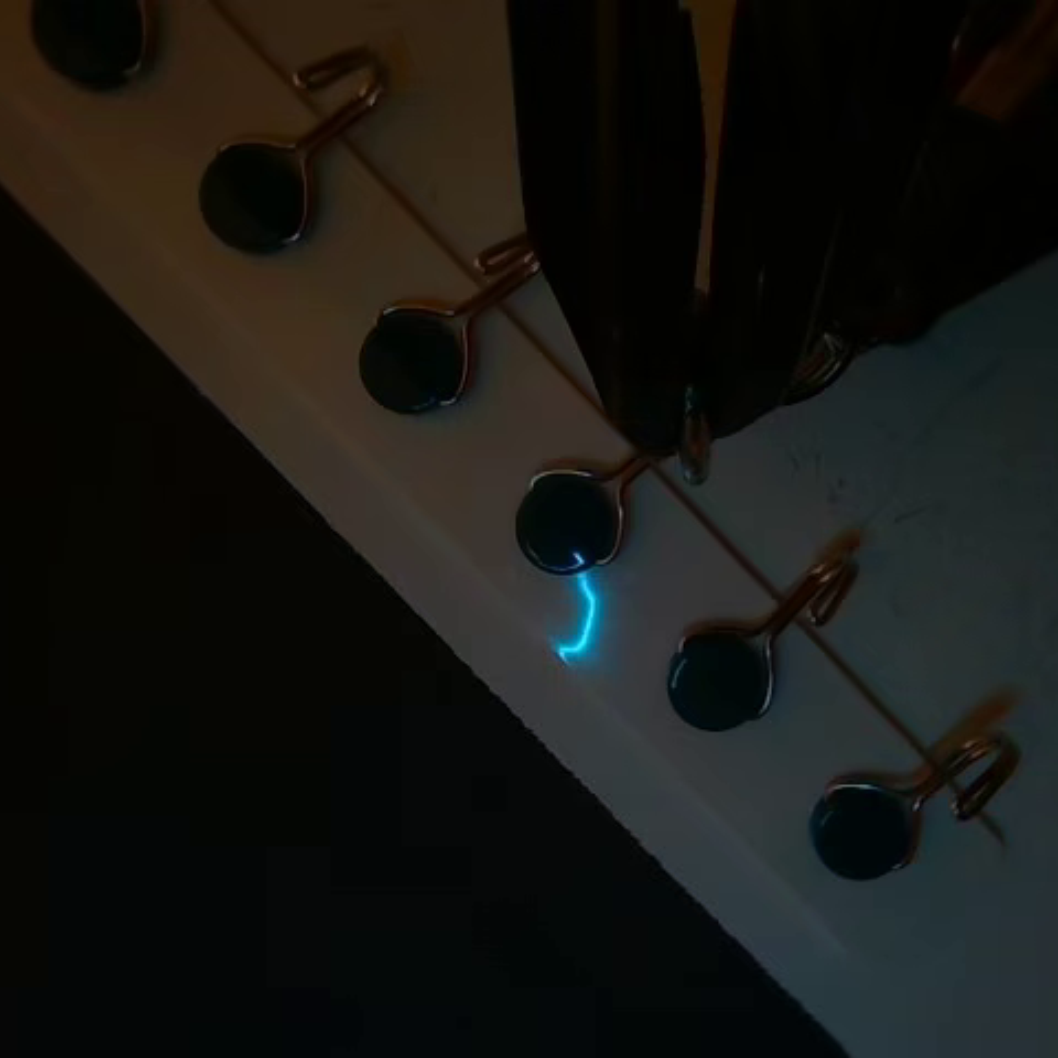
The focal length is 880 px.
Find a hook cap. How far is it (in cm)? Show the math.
Position in the image: (565, 521)
Edges: (516, 523), (618, 523)
Apparent size = 618 − 516 = 102 px
True size ≈ 2.0 cm
Distance = focal length × true size / apparent size = 880 × 2.0 / 102 = 17.3 cm
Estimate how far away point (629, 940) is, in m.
0.197
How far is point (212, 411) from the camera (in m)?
0.185
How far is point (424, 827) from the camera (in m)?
0.197
